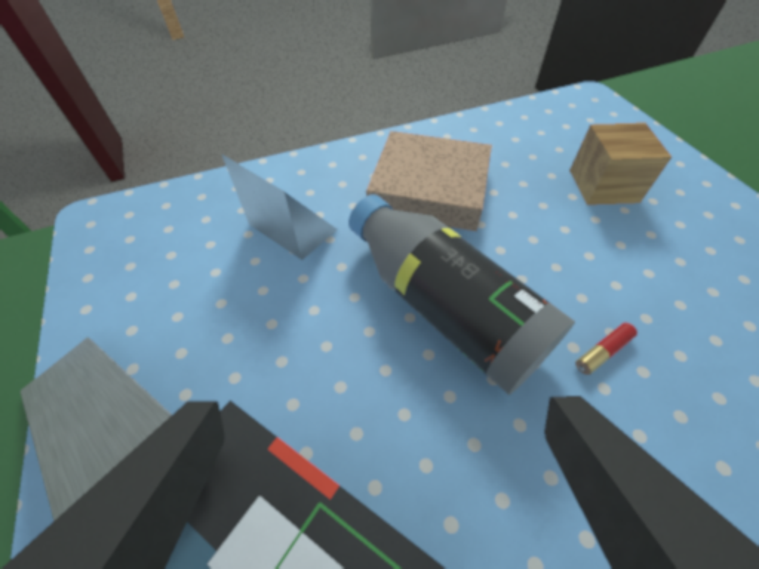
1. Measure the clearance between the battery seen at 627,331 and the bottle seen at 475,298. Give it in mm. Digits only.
14
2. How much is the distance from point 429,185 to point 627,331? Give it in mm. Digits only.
162
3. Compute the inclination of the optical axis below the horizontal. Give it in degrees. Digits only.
54
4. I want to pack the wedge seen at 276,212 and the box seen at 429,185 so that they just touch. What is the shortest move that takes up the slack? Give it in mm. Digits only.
28
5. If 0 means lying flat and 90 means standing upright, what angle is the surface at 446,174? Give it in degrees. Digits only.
0
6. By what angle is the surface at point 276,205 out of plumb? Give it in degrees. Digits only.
0
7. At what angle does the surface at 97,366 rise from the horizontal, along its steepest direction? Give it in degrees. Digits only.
31
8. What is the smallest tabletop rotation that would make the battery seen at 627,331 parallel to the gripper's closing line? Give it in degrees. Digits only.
34
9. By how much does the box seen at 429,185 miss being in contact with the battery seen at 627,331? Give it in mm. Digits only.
112
